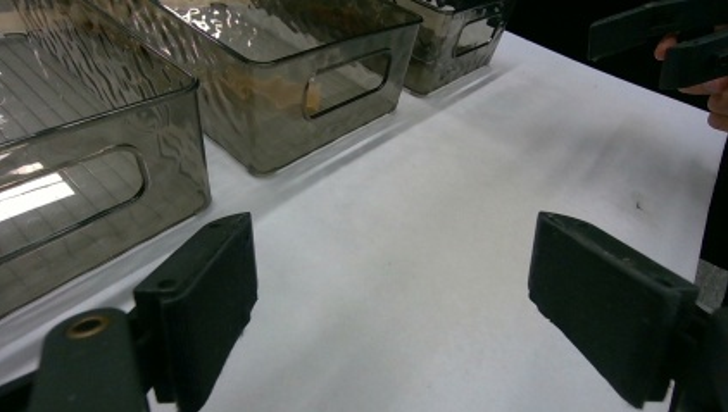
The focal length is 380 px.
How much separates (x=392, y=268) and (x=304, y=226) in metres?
0.055

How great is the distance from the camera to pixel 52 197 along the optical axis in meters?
0.193

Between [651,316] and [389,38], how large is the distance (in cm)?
23.0

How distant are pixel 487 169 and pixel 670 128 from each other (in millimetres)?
264

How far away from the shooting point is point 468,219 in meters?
0.244

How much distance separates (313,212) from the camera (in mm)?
224

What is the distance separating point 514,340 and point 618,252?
0.128 meters

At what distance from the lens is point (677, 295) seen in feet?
0.206

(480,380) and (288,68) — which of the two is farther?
(288,68)

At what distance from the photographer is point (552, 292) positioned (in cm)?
9.1

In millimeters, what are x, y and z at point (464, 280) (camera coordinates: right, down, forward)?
(56, 41, 209)

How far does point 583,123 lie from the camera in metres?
0.371

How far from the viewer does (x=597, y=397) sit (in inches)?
6.84

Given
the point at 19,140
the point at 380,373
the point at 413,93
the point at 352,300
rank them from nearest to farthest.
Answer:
the point at 19,140
the point at 380,373
the point at 352,300
the point at 413,93

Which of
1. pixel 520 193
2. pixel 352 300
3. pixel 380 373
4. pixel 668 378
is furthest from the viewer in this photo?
pixel 520 193

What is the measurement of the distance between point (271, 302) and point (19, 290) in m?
0.099

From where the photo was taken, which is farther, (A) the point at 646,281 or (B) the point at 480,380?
(B) the point at 480,380

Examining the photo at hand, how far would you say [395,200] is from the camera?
245 mm

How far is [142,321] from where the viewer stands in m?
0.065

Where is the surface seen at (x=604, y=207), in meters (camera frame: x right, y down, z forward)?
(0.181, 0.001, 0.279)

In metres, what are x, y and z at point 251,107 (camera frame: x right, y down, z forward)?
(-0.061, -0.053, 0.201)

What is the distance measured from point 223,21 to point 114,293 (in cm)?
32.0

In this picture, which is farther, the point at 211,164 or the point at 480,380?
the point at 211,164
